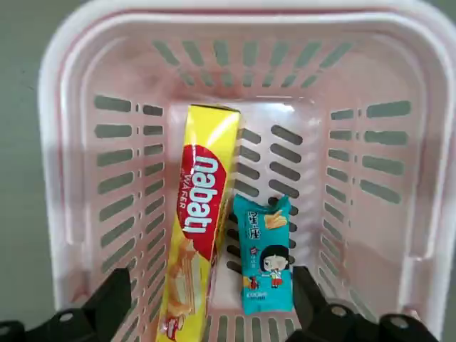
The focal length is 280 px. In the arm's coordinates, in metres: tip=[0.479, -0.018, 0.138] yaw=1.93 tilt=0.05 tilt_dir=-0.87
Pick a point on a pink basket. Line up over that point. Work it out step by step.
Pink basket: pixel (64, 143)
Where the gripper would land: (221, 232)
Error right in the image ~ -0.070 m
Error up in the image ~ 0.072 m
Image right, in the arm's axes = (cos(yaw), sin(yaw)) = (cos(1.93), sin(1.93)) = (-0.352, 0.936)
Image up, in the arm's axes = (-sin(yaw), cos(yaw)) = (-0.936, -0.352)
Move = error right * image right + error up * image up = -0.070 * (-0.352, 0.936) + 0.072 * (-0.936, -0.352) = (-0.043, -0.091) m
New position = tip + move = (0.479, -0.018) + (-0.043, -0.091) = (0.436, -0.109) m
Distance to move = sqrt((-0.043)**2 + (-0.091)**2) = 0.101 m
Lined up already (within 0.02 m)? 0.101 >= 0.02, so no
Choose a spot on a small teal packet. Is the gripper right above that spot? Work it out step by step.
Small teal packet: pixel (265, 254)
Where the gripper would land: (221, 232)
Error right in the image ~ 0.038 m
Error up in the image ~ -0.037 m
Image right, in the arm's axes = (cos(yaw), sin(yaw)) = (cos(1.93), sin(1.93)) = (-0.352, 0.936)
Image up, in the arm's axes = (-sin(yaw), cos(yaw)) = (-0.936, -0.352)
Move = error right * image right + error up * image up = 0.038 * (-0.352, 0.936) + (-0.037) * (-0.936, -0.352) = (0.021, 0.049) m
New position = tip + move = (0.479, -0.018) + (0.021, 0.049) = (0.500, 0.031) m
Distance to move = sqrt(0.021**2 + 0.049**2) = 0.053 m
Lined up (within 0.02 m)? 0.053 >= 0.02, so no
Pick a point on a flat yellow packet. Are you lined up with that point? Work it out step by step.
Flat yellow packet: pixel (197, 235)
Where the gripper would land: (221, 232)
Error right in the image ~ -0.016 m
Error up in the image ~ 0.005 m
Image right, in the arm's axes = (cos(yaw), sin(yaw)) = (cos(1.93), sin(1.93)) = (-0.352, 0.936)
Image up, in the arm's axes = (-sin(yaw), cos(yaw)) = (-0.936, -0.352)
Move = error right * image right + error up * image up = -0.016 * (-0.352, 0.936) + 0.005 * (-0.936, -0.352) = (0.001, -0.017) m
New position = tip + move = (0.479, -0.018) + (0.001, -0.017) = (0.480, -0.035) m
Distance to move = sqrt(0.001**2 + (-0.017)**2) = 0.017 m
Lined up (within 0.02 m)? 0.017 < 0.02, so yes
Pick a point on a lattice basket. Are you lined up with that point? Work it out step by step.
Lattice basket: pixel (85, 42)
Where the gripper would land: (221, 232)
Error right in the image ~ -0.055 m
Error up in the image ~ 0.118 m
Image right, in the arm's axes = (cos(yaw), sin(yaw)) = (cos(1.93), sin(1.93)) = (-0.352, 0.936)
Image up, in the arm's axes = (-sin(yaw), cos(yaw)) = (-0.936, -0.352)
Move = error right * image right + error up * image up = -0.055 * (-0.352, 0.936) + 0.118 * (-0.936, -0.352) = (-0.091, -0.093) m
New position = tip + move = (0.479, -0.018) + (-0.091, -0.093) = (0.388, -0.111) m
Distance to move = sqrt((-0.091)**2 + (-0.093)**2) = 0.130 m
Lined up (within 0.02 m)? 0.130 >= 0.02, so no
